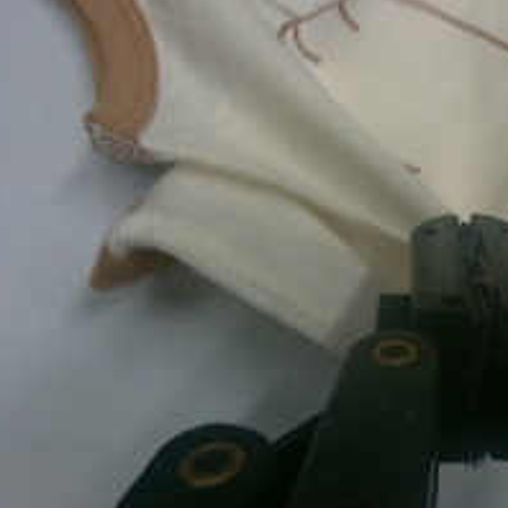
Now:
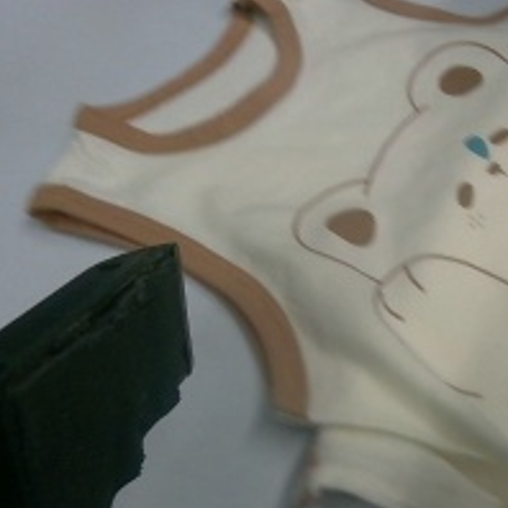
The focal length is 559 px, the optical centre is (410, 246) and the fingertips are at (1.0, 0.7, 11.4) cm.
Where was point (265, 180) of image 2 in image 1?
out of view
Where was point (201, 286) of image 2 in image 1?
out of view
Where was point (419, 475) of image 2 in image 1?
[295, 249]
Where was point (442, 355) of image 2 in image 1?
[370, 114]
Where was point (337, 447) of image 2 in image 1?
[172, 191]
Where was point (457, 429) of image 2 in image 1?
[370, 190]
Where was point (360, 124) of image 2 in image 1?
out of view
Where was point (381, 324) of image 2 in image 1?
[285, 54]
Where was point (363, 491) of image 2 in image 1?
[188, 253]
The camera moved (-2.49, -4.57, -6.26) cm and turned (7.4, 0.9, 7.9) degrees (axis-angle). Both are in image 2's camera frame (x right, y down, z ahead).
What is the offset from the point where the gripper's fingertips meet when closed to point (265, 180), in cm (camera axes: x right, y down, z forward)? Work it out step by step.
Same point in image 1: out of view, so can't triangulate
Estimated depth ~ 24.5 cm
Right of the camera = (x - centre x) * depth / focal length = (265 - 410) * 24.5 / 559 = -6.4 cm
Down from the camera = (y - centre y) * depth / focal length = (180 - 246) * 24.5 / 559 = -2.9 cm
Offset = (right, down, depth) - fingertips = (-6.4, -2.9, 24.5) - (1.0, 0.7, 11.4) = (-7.4, -3.6, 13.1) cm
Would closing now pinch that exact spot? no
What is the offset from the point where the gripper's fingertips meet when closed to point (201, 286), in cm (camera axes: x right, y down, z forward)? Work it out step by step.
Same point in image 1: out of view, so can't triangulate
Estimated depth ~ 21.5 cm
Right of the camera = (x - centre x) * depth / focal length = (201 - 410) * 21.5 / 559 = -8.0 cm
Down from the camera = (y - centre y) * depth / focal length = (286 - 246) * 21.5 / 559 = 1.5 cm
Offset = (right, down, depth) - fingertips = (-8.0, 1.5, 21.5) - (1.0, 0.7, 11.4) = (-9.0, 0.8, 10.1) cm
Would closing now pinch that exact spot? no
